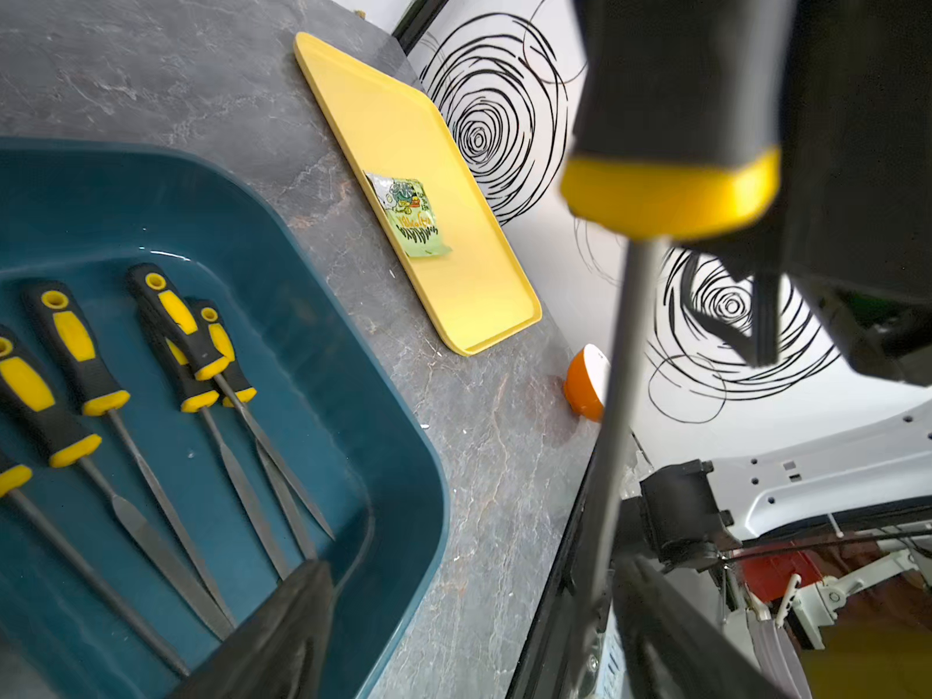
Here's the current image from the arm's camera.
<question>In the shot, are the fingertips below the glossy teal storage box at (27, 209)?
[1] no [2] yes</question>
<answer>[2]</answer>
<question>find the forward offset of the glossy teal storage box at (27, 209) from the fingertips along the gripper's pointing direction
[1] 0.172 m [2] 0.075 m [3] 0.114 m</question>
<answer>[3]</answer>
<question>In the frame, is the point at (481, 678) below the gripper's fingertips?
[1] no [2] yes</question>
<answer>[2]</answer>
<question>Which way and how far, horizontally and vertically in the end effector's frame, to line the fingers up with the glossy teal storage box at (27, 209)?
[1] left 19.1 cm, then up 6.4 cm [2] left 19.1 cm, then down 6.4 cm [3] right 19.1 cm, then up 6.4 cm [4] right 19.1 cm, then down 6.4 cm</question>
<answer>[1]</answer>
